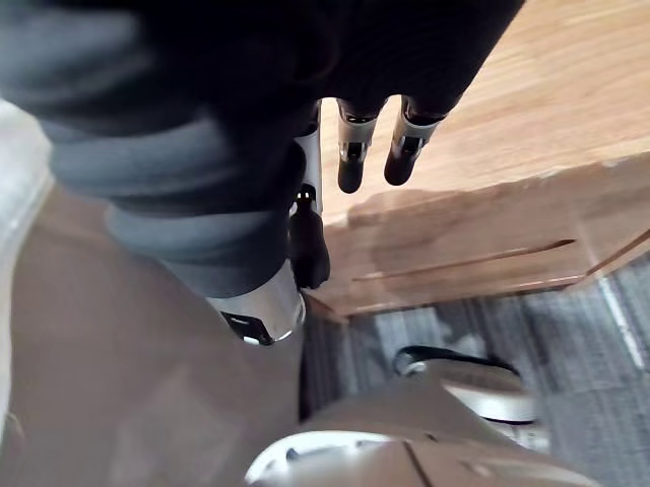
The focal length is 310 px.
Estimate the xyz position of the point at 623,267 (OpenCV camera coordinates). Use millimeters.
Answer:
(556, 22, 546)

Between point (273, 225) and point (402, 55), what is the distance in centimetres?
4.8

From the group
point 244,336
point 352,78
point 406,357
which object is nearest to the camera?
point 352,78

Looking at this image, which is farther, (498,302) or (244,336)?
(498,302)

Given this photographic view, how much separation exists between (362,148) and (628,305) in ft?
2.16

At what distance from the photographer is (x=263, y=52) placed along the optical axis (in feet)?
0.15

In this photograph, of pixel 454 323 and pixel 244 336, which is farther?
pixel 454 323

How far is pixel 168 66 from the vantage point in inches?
1.65

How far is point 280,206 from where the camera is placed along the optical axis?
0.237ft

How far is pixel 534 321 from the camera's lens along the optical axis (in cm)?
55.2

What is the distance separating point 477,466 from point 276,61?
0.473 ft

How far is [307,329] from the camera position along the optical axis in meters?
0.68

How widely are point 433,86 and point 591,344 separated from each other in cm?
64.7

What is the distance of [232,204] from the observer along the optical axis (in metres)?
0.07

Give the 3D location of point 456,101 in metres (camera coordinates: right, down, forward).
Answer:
(0.047, -0.052, 0.102)

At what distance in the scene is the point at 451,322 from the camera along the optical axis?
594 mm

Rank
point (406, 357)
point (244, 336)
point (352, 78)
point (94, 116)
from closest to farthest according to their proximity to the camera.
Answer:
point (94, 116), point (352, 78), point (244, 336), point (406, 357)

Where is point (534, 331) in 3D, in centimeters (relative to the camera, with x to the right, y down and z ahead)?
(39.0, 13.7, 54.6)

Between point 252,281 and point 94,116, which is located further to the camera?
point 252,281

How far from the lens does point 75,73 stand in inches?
1.67

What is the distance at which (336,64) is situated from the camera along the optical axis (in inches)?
2.50

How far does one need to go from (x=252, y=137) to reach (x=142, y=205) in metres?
0.03
